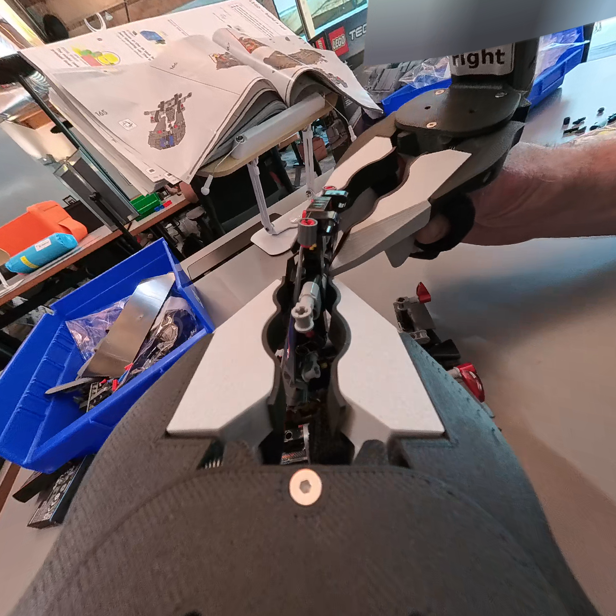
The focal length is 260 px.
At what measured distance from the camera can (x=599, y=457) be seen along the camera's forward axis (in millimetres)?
136

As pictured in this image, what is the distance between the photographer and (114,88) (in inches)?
13.53

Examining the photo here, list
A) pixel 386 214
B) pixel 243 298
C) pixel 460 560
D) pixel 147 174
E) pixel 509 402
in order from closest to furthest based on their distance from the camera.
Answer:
pixel 460 560 < pixel 386 214 < pixel 509 402 < pixel 147 174 < pixel 243 298

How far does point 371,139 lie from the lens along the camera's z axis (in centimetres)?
18.2

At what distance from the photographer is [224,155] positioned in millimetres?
371

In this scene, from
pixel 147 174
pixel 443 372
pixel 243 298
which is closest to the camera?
pixel 443 372

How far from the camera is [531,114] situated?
1.552 feet

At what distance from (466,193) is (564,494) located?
16.7 centimetres

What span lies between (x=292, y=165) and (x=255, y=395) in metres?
4.229

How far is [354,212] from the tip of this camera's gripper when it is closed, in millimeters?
68

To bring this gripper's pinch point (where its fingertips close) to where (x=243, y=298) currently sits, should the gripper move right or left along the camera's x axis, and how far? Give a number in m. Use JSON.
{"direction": "left", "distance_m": 0.102}

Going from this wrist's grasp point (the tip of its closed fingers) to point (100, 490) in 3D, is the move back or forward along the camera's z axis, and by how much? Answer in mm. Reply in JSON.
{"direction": "back", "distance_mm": 99}

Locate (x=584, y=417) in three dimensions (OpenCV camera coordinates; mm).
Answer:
(160, 63, 149)

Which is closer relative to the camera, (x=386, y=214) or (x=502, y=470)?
(x=502, y=470)

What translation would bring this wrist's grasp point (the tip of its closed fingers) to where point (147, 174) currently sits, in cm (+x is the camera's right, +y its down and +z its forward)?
(-19.6, -14.8, 16.4)

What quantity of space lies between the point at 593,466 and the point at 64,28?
23.414 feet

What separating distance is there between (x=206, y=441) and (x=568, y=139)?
563 millimetres

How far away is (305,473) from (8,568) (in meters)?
0.365

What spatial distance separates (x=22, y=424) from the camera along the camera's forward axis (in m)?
0.256

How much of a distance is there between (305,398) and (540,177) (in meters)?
0.206

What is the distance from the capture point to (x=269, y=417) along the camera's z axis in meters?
0.071

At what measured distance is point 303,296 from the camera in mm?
104

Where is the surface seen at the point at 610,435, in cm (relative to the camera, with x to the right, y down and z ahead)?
(16.4, 6.9, 14.0)

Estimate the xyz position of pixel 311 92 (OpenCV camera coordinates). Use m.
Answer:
(0.006, -0.358, 0.431)

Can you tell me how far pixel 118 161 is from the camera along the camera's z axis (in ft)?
1.070

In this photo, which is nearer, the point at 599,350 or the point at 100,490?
the point at 100,490

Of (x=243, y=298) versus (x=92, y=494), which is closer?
(x=92, y=494)
